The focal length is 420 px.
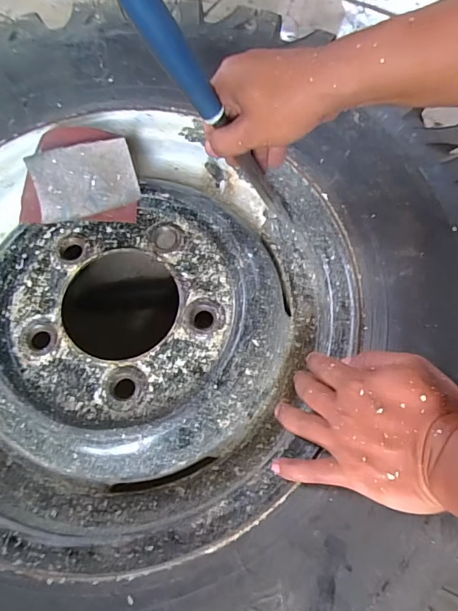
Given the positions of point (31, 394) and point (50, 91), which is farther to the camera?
point (50, 91)

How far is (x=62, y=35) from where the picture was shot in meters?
0.47

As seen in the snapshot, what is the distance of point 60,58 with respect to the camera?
454mm

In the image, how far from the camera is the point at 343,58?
0.27 meters

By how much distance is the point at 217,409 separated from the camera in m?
0.36

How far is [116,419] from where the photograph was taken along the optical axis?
36.8 cm

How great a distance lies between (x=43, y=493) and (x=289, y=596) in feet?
0.74

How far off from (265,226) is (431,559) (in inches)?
13.00

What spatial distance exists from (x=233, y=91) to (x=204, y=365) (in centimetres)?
22.9

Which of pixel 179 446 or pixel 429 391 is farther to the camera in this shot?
pixel 179 446

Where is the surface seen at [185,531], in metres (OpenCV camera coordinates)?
(-0.033, 0.173, 0.319)

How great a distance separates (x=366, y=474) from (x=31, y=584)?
24.8 cm

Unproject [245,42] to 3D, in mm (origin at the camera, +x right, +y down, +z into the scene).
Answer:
(19, -295, 468)

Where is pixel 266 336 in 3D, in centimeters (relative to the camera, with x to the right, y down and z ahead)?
(3.5, 2.9, 38.7)

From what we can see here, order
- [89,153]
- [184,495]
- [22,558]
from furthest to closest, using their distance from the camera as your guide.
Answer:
[89,153]
[184,495]
[22,558]

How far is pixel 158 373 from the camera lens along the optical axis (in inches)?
15.11

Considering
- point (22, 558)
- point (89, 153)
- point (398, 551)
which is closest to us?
point (398, 551)

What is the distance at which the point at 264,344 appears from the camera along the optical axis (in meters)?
0.38

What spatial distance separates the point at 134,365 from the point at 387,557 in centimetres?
24.8

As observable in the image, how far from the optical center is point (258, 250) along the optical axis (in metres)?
0.42

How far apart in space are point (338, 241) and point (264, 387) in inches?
6.18

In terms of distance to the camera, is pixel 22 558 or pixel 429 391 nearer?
pixel 429 391

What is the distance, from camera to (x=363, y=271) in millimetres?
383
